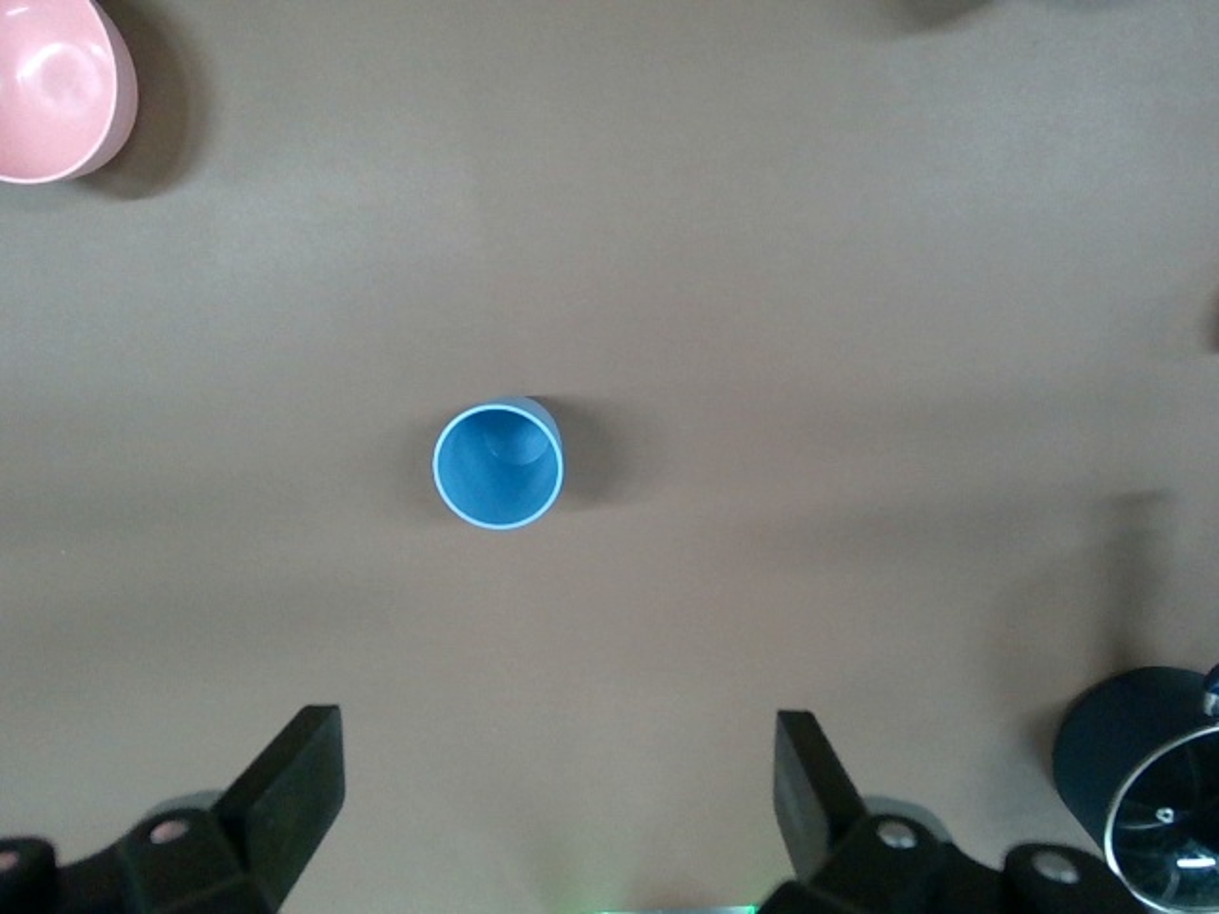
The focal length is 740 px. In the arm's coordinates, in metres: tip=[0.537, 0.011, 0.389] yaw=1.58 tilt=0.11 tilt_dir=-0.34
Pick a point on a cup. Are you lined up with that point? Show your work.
Cup: pixel (498, 461)
Spot straight below the gripper: (613, 425)
Error right in the picture ≈ -0.084 m
Error up in the picture ≈ -0.023 m
Picture right, in the arm's axes = (cos(yaw), sin(yaw)) = (cos(1.58), sin(1.58)) = (-0.009, 1.000)
Picture up, in the arm's axes = (-sin(yaw), cos(yaw)) = (-1.000, -0.009)
Move = error right × picture right + error up × picture up = -0.084 × (-0.009, 1.000) + (-0.023) × (-1.000, -0.009) = (0.024, -0.084) m
New position = tip + move = (0.537, 0.011) + (0.024, -0.084) = (0.561, -0.073) m
Distance to move = √(0.024² + (-0.084)²) = 0.087 m
Lined up (within 0.02 m)? 0.087 ≥ 0.02, so no
